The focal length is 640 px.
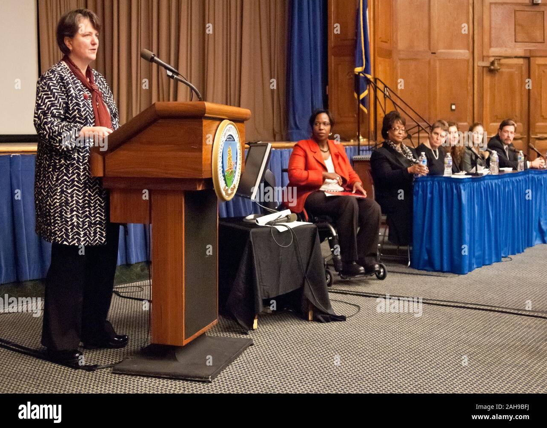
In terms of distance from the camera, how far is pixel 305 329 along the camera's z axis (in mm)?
3362

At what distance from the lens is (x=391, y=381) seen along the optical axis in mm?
2522

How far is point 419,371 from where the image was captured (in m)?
2.65

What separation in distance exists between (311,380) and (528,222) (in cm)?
423

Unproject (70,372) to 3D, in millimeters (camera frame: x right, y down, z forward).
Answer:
(-839, 655, 2640)

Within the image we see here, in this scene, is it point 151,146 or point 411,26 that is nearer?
point 151,146

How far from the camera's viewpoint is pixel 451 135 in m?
5.66

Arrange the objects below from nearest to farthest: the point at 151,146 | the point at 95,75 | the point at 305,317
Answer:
the point at 151,146, the point at 95,75, the point at 305,317

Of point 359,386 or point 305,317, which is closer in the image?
point 359,386

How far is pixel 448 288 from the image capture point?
430cm

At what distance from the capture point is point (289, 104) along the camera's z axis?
7.65 meters

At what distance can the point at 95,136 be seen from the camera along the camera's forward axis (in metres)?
2.51

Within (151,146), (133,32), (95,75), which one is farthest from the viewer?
(133,32)

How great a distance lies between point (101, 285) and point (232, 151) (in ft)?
2.90

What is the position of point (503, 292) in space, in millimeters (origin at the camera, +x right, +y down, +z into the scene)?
(1502, 515, 4167)

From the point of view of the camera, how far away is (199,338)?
2800mm

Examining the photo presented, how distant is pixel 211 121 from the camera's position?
242 centimetres

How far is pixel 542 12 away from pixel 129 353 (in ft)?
27.8

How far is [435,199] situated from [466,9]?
5147 mm

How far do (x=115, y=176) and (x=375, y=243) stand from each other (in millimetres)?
2534

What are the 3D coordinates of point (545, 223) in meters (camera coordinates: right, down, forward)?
(2.74, 0.10, 6.44)

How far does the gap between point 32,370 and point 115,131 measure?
3.53 feet

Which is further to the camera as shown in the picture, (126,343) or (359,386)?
(126,343)
